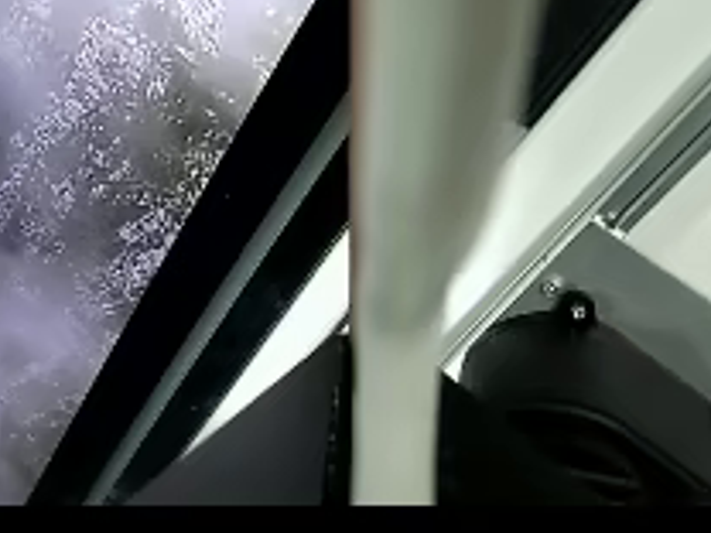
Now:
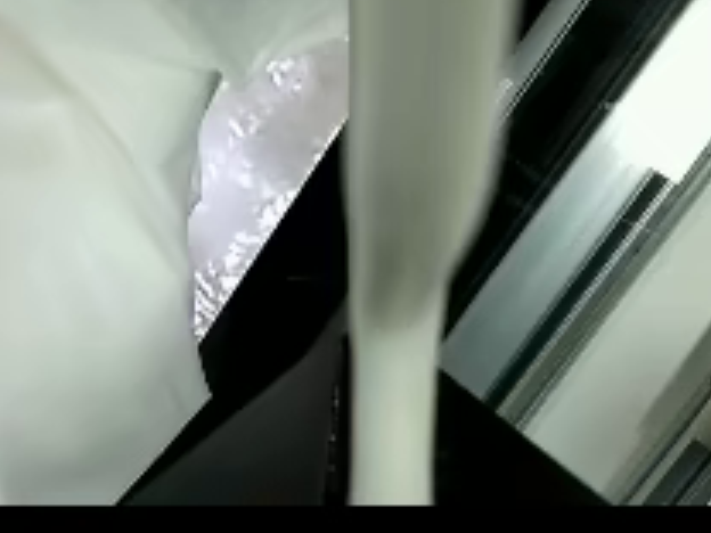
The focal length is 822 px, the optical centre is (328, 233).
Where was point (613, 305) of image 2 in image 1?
out of view
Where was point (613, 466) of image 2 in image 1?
out of view
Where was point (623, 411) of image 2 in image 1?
out of view
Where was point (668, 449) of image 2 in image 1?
out of view
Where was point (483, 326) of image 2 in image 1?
out of view
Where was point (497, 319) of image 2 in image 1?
out of view
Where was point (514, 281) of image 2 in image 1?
out of view
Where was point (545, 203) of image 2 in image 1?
out of view
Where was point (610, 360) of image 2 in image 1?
out of view
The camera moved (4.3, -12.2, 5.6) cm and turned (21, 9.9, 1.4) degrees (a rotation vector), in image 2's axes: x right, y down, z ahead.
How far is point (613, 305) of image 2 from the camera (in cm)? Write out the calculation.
In image 1: out of view, so can't triangulate
Estimated depth: about 30.2 cm
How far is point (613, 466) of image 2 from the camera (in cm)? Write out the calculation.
In image 1: out of view, so can't triangulate
Estimated depth: about 30.1 cm
